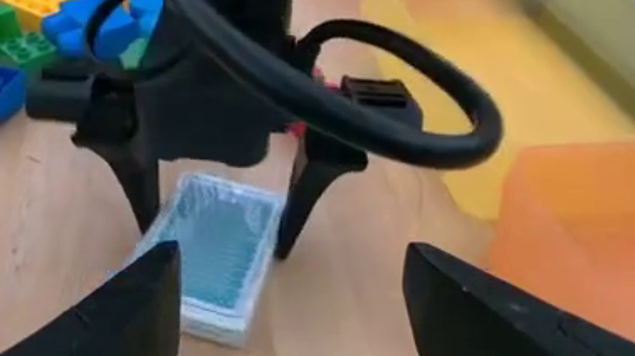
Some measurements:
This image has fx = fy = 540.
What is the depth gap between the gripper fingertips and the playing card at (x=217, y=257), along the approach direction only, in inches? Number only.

6.4

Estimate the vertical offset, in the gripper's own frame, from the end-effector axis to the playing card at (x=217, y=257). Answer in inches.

down: 3.6

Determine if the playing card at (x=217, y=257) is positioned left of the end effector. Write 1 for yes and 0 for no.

1

